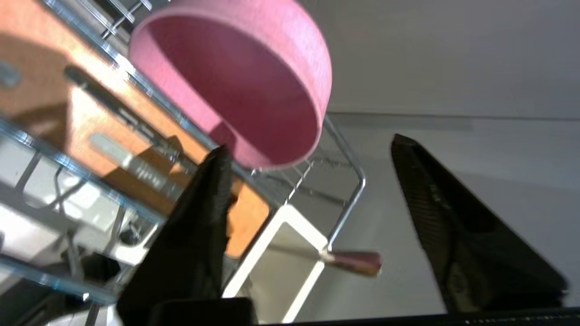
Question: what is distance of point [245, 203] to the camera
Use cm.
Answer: 18.6 centimetres

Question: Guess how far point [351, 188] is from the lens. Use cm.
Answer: 26.8 centimetres

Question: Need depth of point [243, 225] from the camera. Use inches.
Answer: 7.4 inches

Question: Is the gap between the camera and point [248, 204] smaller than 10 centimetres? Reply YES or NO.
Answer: NO

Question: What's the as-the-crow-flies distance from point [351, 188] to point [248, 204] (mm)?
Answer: 116 millimetres

